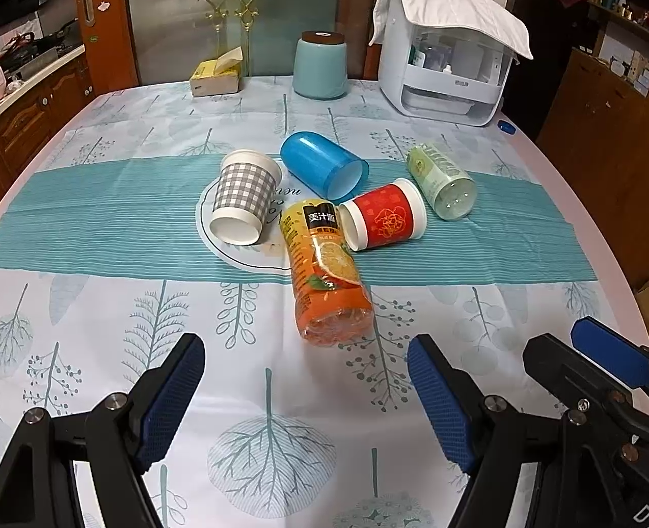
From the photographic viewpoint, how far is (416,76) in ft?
1.597

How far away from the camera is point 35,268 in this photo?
27.0 centimetres

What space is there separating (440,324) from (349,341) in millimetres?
96

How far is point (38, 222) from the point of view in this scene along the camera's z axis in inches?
12.39

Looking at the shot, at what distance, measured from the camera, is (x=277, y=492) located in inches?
7.46

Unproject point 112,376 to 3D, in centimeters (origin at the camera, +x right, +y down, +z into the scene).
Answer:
(-18.8, 10.3, 22.1)

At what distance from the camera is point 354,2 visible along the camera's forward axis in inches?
22.00

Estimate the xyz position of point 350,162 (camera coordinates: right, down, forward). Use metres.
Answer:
(0.031, -0.115, 0.343)

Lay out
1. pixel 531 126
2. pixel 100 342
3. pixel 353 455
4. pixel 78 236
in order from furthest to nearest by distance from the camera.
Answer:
pixel 531 126
pixel 78 236
pixel 100 342
pixel 353 455

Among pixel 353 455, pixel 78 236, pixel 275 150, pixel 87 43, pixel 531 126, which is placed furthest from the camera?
pixel 531 126

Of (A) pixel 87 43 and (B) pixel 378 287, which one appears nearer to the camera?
(B) pixel 378 287

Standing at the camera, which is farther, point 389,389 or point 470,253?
point 470,253

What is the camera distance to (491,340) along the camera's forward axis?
0.289 meters

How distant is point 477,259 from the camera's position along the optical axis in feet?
1.167

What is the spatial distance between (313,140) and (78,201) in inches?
13.80

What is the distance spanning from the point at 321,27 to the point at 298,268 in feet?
2.208

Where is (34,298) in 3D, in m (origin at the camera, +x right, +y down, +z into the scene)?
(-0.337, 0.043, 0.247)

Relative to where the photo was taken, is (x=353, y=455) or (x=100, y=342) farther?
(x=100, y=342)

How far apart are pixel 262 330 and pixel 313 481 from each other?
0.456ft

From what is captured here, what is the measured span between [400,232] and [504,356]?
173mm

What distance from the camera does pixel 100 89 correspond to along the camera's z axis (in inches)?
23.56

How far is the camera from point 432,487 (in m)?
0.199

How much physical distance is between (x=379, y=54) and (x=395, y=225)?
577 millimetres
